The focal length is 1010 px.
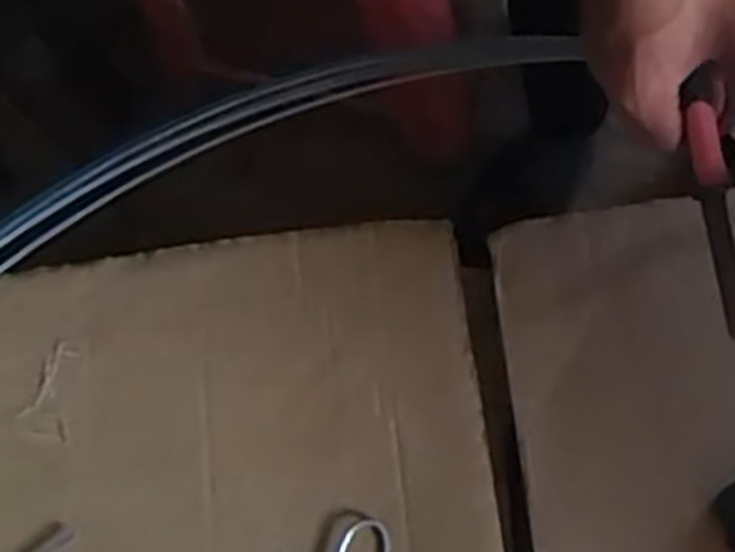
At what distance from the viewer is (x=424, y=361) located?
1.821 feet

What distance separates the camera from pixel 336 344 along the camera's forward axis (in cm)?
56.4

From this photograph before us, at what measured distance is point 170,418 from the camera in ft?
1.84

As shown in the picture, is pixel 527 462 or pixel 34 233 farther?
pixel 34 233

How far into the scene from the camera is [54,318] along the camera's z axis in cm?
59.3

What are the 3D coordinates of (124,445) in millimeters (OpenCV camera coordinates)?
(-125, 89, 563)

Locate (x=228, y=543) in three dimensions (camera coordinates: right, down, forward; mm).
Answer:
(-69, 137, 539)

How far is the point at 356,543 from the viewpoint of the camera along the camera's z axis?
1.722 ft

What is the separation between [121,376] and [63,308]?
5.6 cm

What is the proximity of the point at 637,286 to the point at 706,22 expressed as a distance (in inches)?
6.94

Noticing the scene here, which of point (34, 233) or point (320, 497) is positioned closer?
point (320, 497)

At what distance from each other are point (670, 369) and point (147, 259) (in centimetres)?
29.8

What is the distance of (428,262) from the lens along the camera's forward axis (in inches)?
22.70

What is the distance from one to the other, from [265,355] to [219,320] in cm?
3.3

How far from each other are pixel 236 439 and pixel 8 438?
121 mm

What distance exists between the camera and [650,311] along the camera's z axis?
54.0cm

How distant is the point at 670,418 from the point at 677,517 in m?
0.05

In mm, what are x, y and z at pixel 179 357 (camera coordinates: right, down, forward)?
(-99, 43, 568)

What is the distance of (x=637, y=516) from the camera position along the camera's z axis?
1.674 ft

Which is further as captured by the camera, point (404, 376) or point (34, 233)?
point (34, 233)

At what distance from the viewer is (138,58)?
3.628 feet
